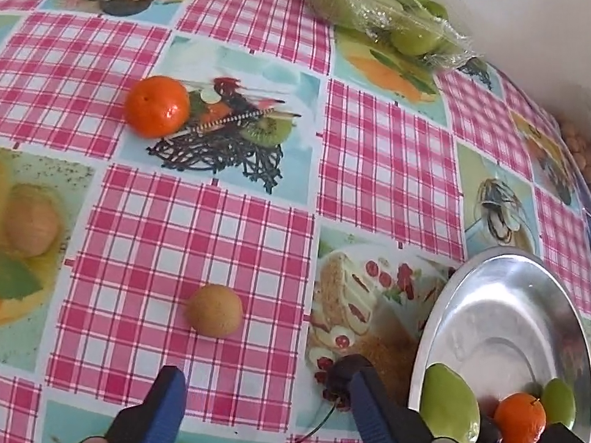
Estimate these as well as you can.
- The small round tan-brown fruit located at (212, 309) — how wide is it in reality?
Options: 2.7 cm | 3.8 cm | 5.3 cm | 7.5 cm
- 2.7 cm
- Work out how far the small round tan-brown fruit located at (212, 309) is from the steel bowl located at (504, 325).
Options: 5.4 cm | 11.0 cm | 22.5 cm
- 22.5 cm
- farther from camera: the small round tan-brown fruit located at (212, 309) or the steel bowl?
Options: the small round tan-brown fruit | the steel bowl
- the steel bowl
